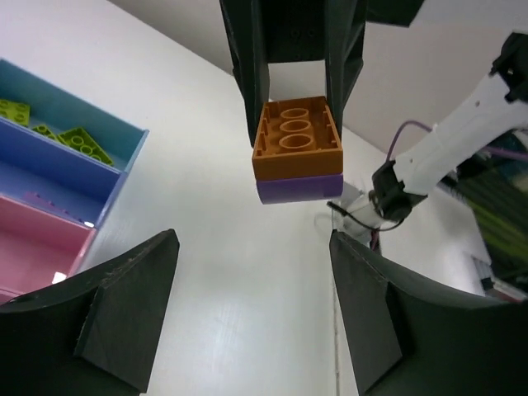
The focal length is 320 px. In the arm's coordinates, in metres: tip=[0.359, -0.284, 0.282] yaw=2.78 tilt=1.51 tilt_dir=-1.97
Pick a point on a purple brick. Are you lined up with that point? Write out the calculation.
Purple brick: pixel (299, 188)
Where the gripper would land if lowered vertically: (252, 238)
Gap right in the image ≈ -0.002 m
Gap up in the image ≈ -0.001 m
Image right, in the arm's axes = (cos(yaw), sin(yaw)) = (cos(2.78), sin(2.78)) = (-0.935, 0.354)
Image up, in the arm's axes = (-sin(yaw), cos(yaw)) = (-0.354, -0.935)
Move = gap right × image right + gap up × image up = -0.002 × (-0.935, 0.354) + (-0.001) × (-0.354, -0.935) = (0.002, 0.000) m
Goal = tip + move = (0.359, -0.284) + (0.002, 0.000) = (0.361, -0.284) m
Length of the move = √(0.002² + 0.000²) = 0.002 m
Lined up (within 0.02 m)? 0.002 < 0.02, so yes
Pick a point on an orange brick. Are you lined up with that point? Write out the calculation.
Orange brick: pixel (295, 139)
Where the gripper would land if lowered vertically: (252, 238)
Gap right in the image ≈ -0.003 m
Gap up in the image ≈ 0.024 m
Image right, in the arm's axes = (cos(yaw), sin(yaw)) = (cos(2.78), sin(2.78)) = (-0.935, 0.354)
Image up, in the arm's axes = (-sin(yaw), cos(yaw)) = (-0.354, -0.935)
Move = gap right × image right + gap up × image up = -0.003 × (-0.935, 0.354) + 0.024 × (-0.354, -0.935) = (-0.006, -0.024) m
Goal = tip + move = (0.359, -0.284) + (-0.006, -0.024) = (0.353, -0.308) m
Length of the move = √((-0.006)² + (-0.024)²) = 0.025 m
Lined up (within 0.02 m)? 0.025 ≥ 0.02, so no
